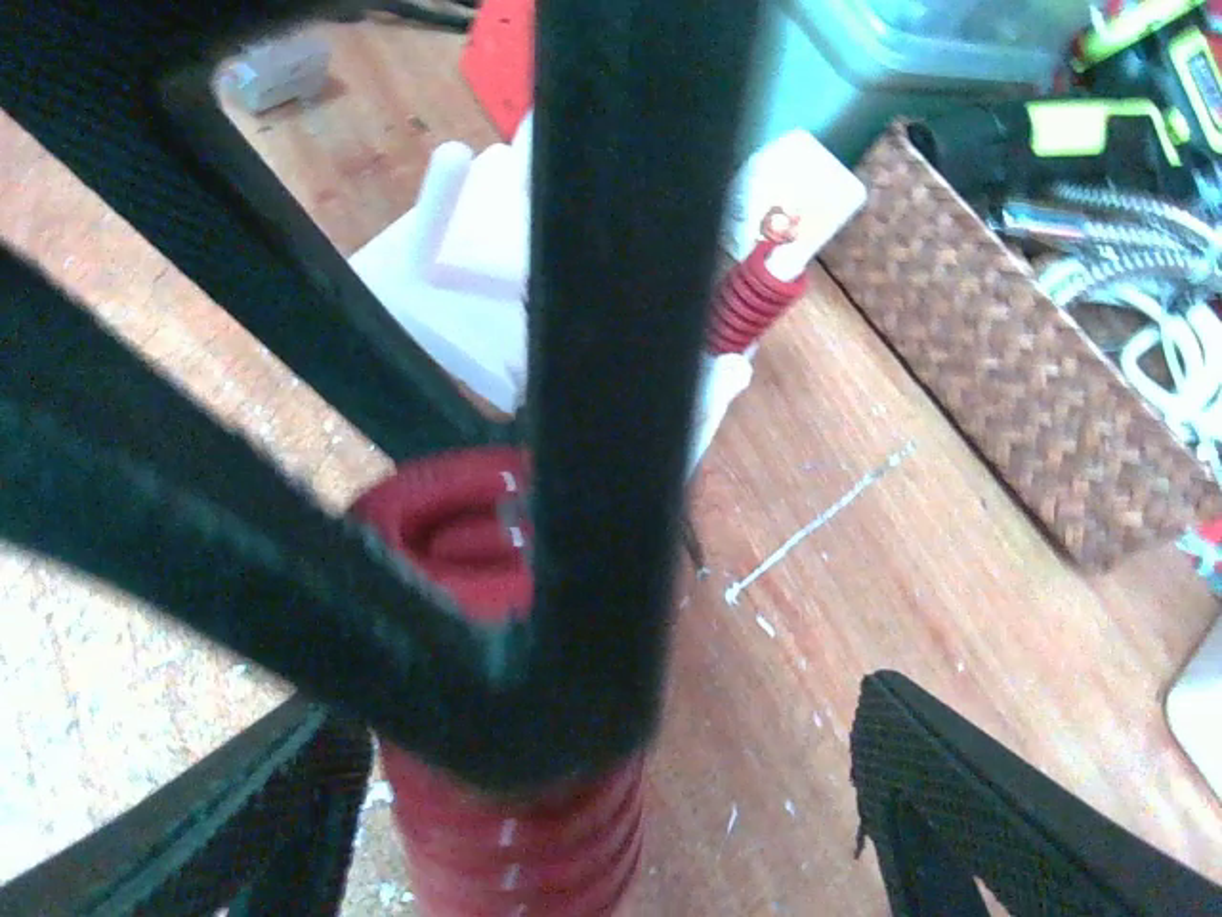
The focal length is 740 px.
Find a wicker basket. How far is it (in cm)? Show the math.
Position in the image: (1007, 363)
Edges: (867, 205), (1162, 539)
Span in pixels = sqrt((1162 - 867)^2 + (539 - 205)^2) = 446 px
Real span ≈ 23.0 cm
Depth = focal length * real span / span in pixels = 740 * 23.0 / 446 = 38.2 cm
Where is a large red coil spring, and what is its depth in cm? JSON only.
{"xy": [558, 851], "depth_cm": 7.2}
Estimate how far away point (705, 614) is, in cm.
29.5
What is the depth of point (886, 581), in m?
0.349
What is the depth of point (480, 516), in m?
0.077
